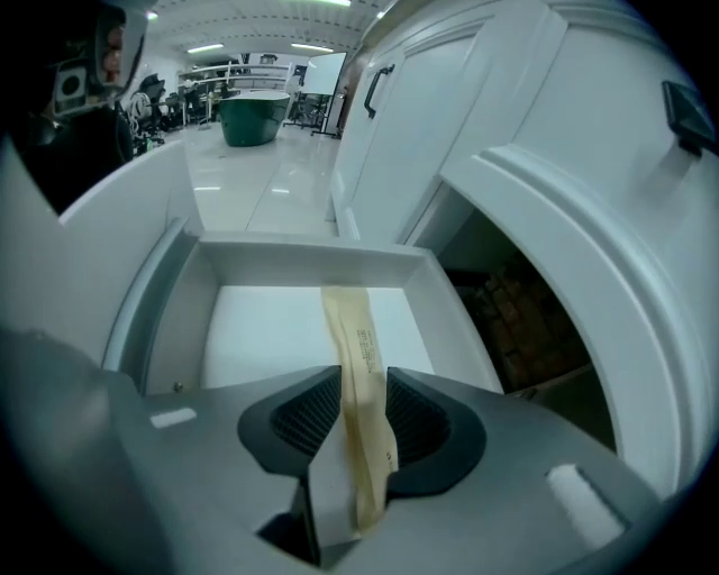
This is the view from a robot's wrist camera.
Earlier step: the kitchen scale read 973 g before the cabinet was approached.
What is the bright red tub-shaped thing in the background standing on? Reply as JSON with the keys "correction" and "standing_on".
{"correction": "The tub-shaped thing is dark green, not bright red", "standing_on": "a shiny pale floor"}
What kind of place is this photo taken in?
It is a large indoor room with strip lights on the ceiling, white cabinetry close by and office-like clutter at the back.
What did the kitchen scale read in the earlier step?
973 g
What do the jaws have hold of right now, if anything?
The jaws are around a long, thin beige strip or packet with small dark printing on it.
How much distance lies between the surface at x=279, y=372 and the open drawer seen at x=305, y=254, point to point?
4 inches
What's the depth to the open drawer seen at x=305, y=254?
5 inches
Give me the direct distance from the surface at x=438, y=186 to the surface at x=228, y=174.
50 inches
